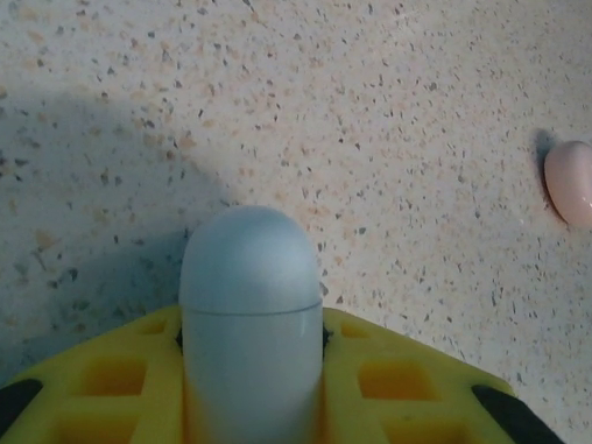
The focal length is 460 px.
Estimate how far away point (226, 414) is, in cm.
6.6
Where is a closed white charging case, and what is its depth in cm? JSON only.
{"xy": [251, 272], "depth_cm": 6.8}
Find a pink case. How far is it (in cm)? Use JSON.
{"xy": [578, 182], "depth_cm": 23.4}
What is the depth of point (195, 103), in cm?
13.0
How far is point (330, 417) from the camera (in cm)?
6.3
